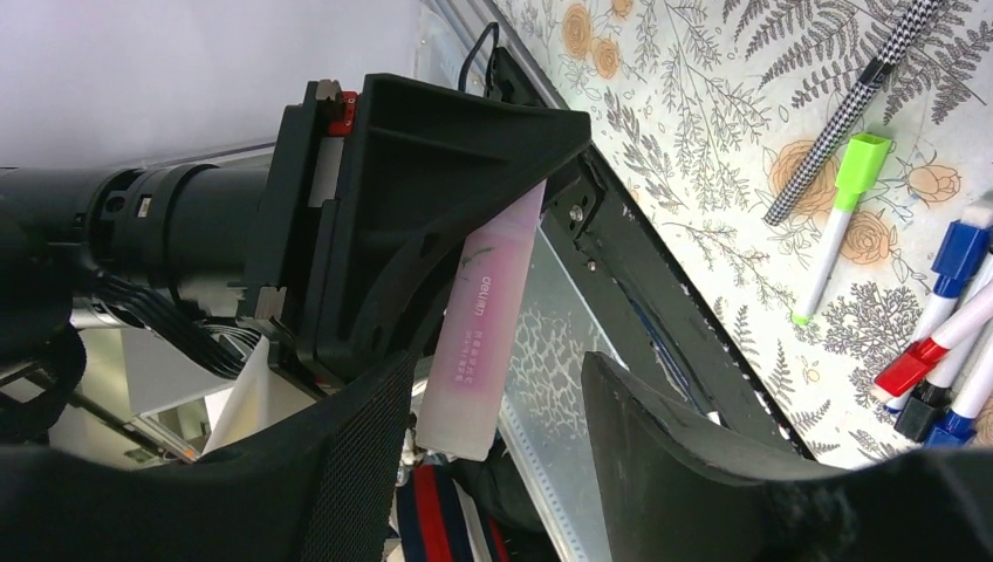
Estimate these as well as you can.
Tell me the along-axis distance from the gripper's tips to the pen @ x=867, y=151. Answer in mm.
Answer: 109 millimetres
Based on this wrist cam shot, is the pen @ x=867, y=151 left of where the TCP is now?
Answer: no
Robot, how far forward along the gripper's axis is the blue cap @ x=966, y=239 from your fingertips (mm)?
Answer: 62 millimetres
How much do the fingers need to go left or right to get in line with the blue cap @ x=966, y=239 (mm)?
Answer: right 188 millimetres
